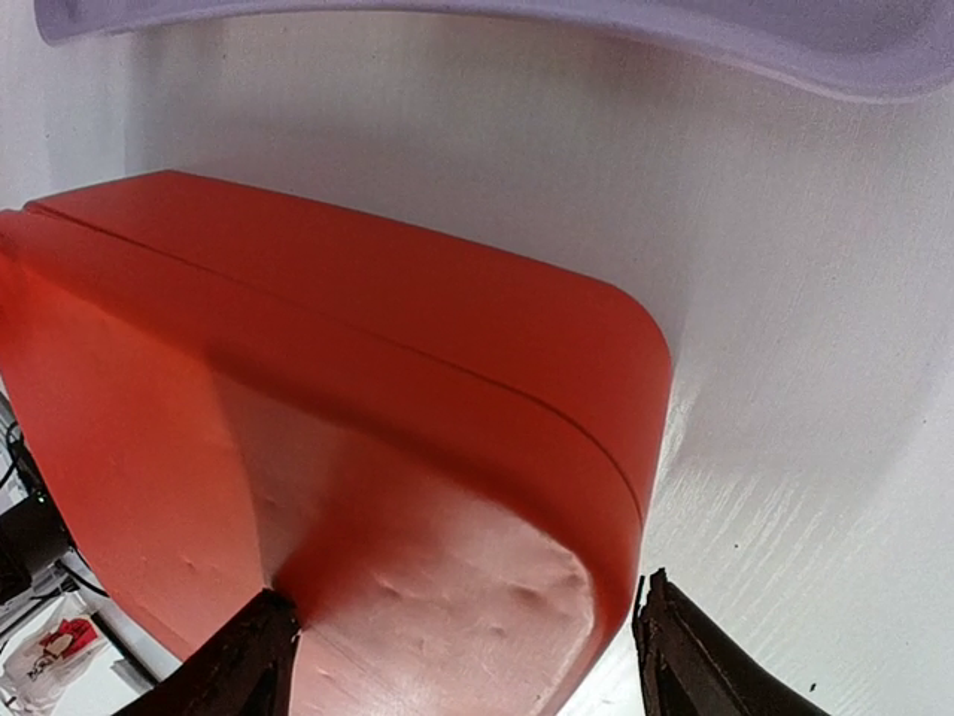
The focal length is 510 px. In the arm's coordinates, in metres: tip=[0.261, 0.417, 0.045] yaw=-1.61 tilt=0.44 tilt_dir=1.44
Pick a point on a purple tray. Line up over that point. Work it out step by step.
Purple tray: pixel (763, 38)
Where the gripper would land: (463, 620)
Error right in the picture ~ 0.041 m
Error up in the picture ~ 0.109 m
Picture right, in the arm's axes = (cos(yaw), sin(yaw)) = (cos(-1.61), sin(-1.61)) = (-0.039, -0.999)
Picture up, in the arm's axes = (-sin(yaw), cos(yaw)) = (0.999, -0.039)
Move = error right * picture right + error up * picture up = 0.041 * (-0.039, -0.999) + 0.109 * (0.999, -0.039) = (0.107, -0.045) m
Target = tip + move = (0.261, 0.417) + (0.107, -0.045) = (0.368, 0.372) m
Distance to move = sqrt(0.107**2 + (-0.045)**2) = 0.116 m
Already lined up (within 0.02 m)? 0.116 >= 0.02, so no
